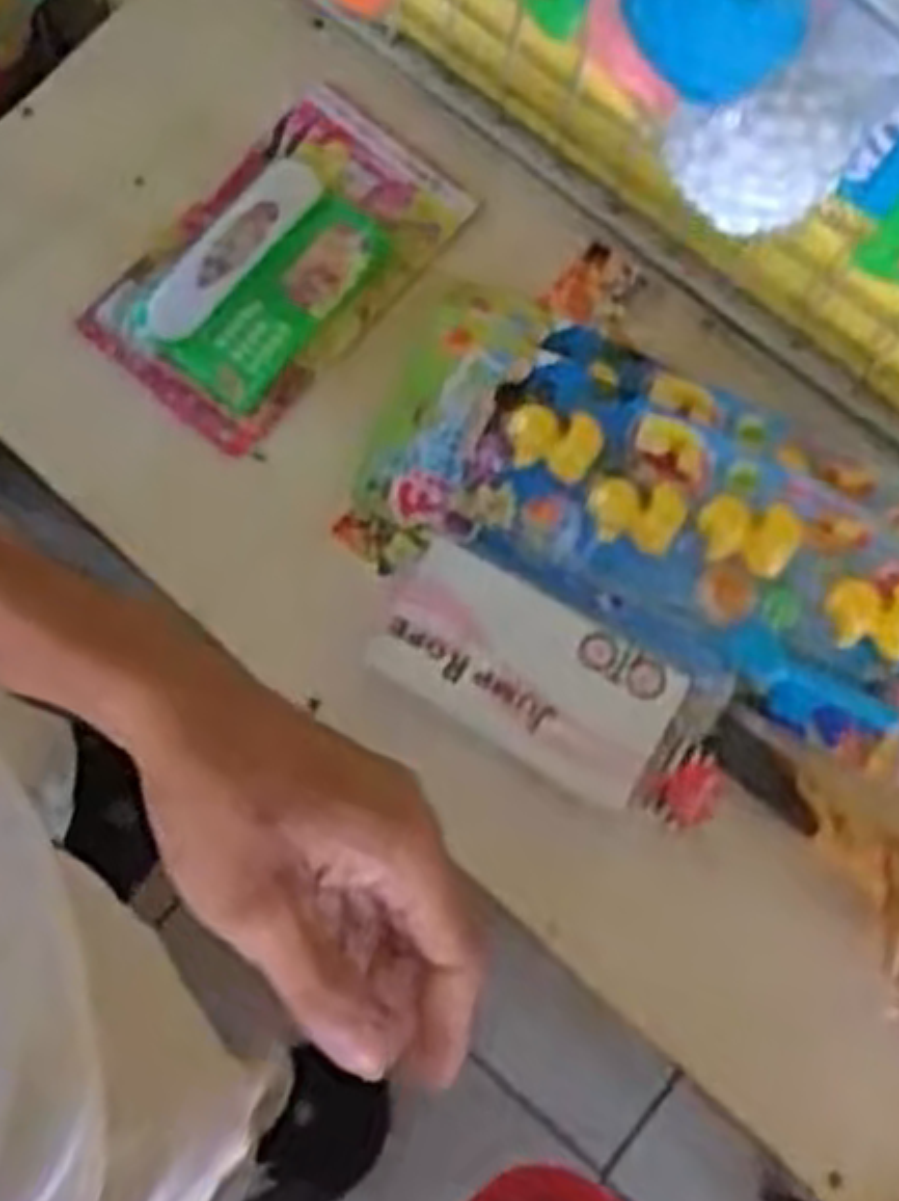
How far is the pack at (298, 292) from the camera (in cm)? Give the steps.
Edges: (406, 144), (156, 399)
Real size ≈ 24.3 cm
Apparent size = √((406 - 156)² + (399 - 144)²) = 357 px
Focal length ≈ 1580 px
Distance = focal length · real size / apparent size = 1580 · 24.3 / 357 = 107.5 cm
